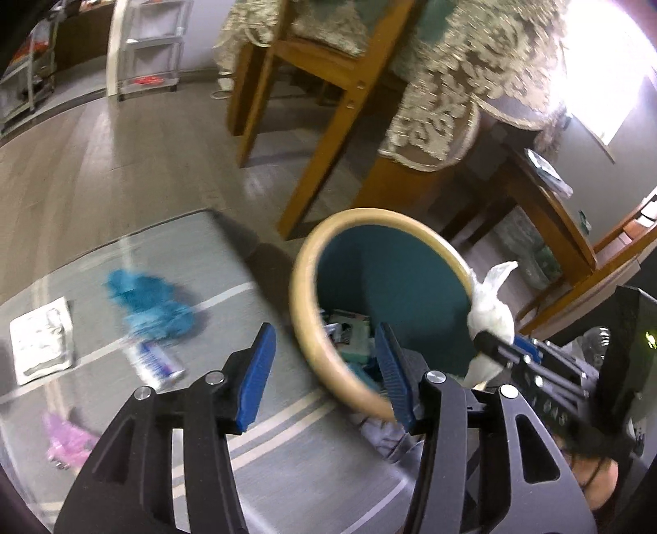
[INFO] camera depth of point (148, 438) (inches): 1.7
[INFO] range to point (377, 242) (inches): 13.6
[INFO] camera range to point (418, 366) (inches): 3.3
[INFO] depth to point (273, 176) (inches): 28.3
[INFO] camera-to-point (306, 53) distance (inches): 14.3
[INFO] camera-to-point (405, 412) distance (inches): 2.7
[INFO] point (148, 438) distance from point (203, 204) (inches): 24.5
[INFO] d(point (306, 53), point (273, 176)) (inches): 15.9
